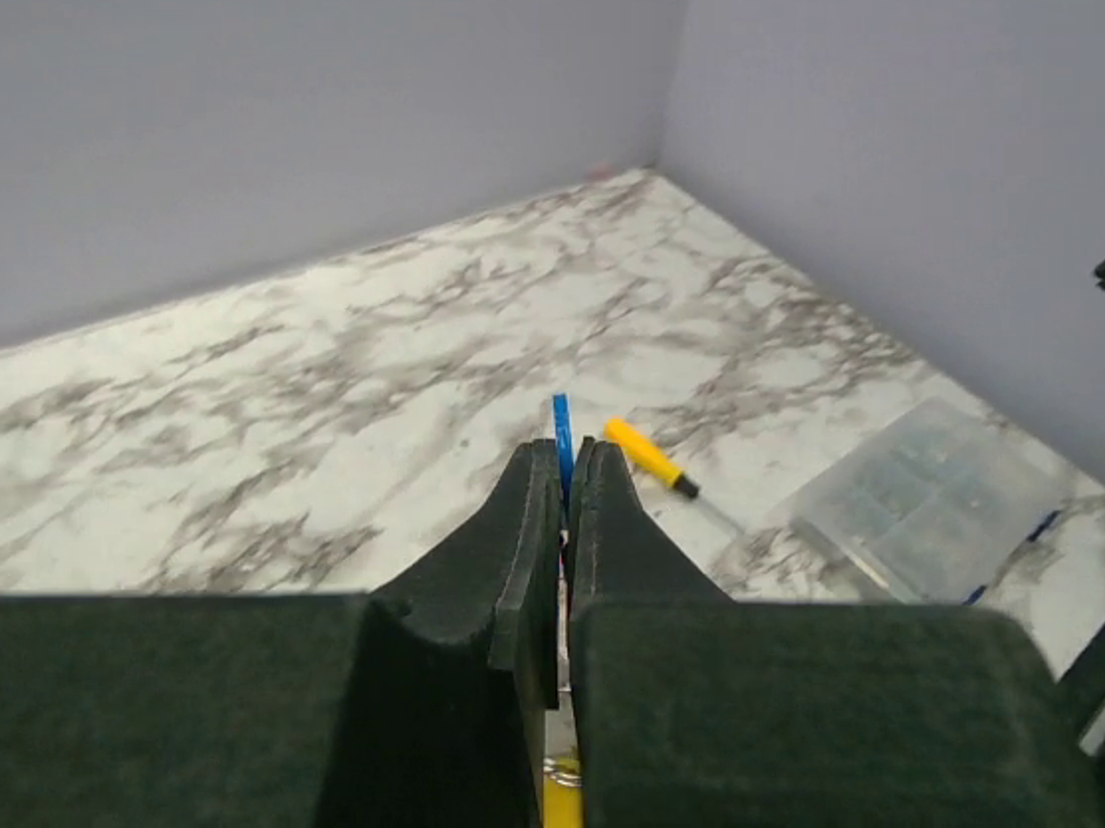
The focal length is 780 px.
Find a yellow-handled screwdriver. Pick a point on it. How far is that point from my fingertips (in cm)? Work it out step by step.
Where the fingertips would meet: pixel (574, 459), depth: about 14.9 cm
Yellow-handled screwdriver: pixel (613, 425), depth: about 66.0 cm
Ahead = object depth - fingertip depth = 66.0 - 14.9 = 51.1 cm
Right of the fingertips: about 1.0 cm
Down from the fingertips: about 3.6 cm
Straight-line distance = sqrt(ahead^2 + right^2 + down^2) = sqrt(51.1^2 + 1.0^2 + 3.6^2) = 51.2 cm
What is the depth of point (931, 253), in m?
0.794
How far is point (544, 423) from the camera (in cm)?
66.8
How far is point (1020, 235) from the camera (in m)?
0.719
